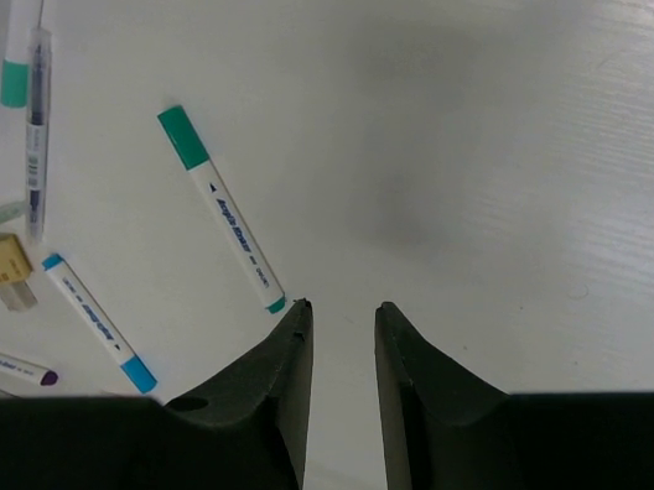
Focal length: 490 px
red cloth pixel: can't see any red cloth
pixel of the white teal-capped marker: (223, 214)
